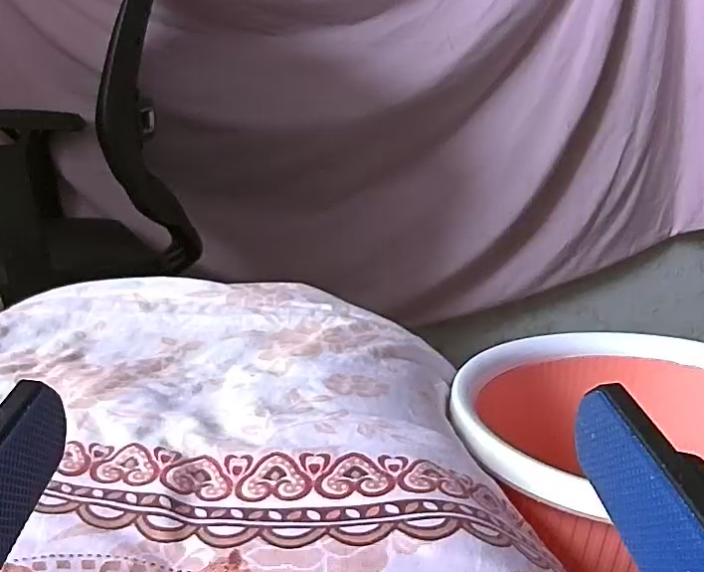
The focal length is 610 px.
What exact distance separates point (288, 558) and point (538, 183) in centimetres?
112.5

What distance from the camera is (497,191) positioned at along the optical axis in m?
1.211

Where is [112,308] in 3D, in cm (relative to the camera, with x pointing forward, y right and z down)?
(44.6, -18.3, 2.1)

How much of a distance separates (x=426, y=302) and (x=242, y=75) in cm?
58.7

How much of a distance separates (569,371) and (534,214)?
2.631 feet

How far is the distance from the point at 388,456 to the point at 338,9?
3.435 feet

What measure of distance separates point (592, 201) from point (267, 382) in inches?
42.37

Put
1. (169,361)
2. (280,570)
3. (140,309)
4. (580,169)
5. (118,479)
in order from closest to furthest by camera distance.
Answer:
(280,570)
(118,479)
(169,361)
(140,309)
(580,169)

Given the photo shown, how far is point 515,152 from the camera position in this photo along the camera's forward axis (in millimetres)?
1200

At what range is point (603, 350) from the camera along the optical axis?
1.619ft

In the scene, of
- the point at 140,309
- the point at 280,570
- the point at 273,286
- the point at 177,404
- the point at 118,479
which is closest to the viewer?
the point at 280,570

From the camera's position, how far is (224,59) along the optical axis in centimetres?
109.3

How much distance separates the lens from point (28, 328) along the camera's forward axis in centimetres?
41.2

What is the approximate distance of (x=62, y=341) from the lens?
0.404 meters

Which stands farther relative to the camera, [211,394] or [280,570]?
[211,394]

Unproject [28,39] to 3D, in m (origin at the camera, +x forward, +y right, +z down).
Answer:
(1.014, -0.639, -0.474)

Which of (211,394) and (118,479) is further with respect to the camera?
(211,394)

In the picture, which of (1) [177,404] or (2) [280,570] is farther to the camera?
(1) [177,404]

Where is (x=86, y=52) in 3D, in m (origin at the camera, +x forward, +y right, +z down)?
(1.032, -0.510, -0.440)

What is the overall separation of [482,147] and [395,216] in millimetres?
228

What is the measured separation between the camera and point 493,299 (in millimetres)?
1278

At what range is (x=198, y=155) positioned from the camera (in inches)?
44.25

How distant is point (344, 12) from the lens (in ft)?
3.651
